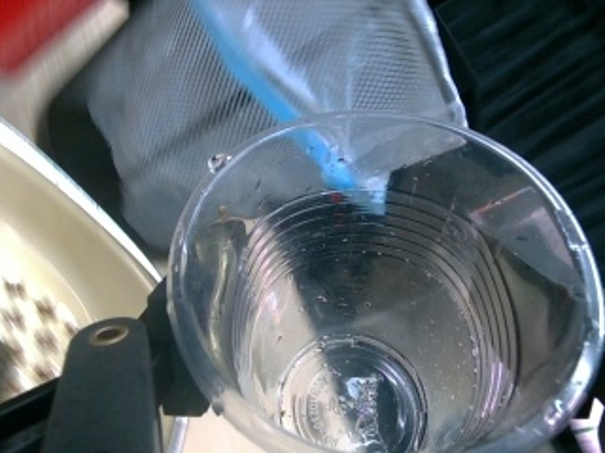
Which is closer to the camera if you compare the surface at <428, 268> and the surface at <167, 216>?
The surface at <428, 268>.
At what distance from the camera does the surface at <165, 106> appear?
About 262 mm.
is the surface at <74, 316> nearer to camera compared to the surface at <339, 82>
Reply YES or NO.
YES.
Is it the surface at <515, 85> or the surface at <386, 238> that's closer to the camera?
The surface at <386, 238>.
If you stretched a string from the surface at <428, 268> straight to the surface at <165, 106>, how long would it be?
About 202 mm.
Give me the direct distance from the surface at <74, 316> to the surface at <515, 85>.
About 1714 mm.
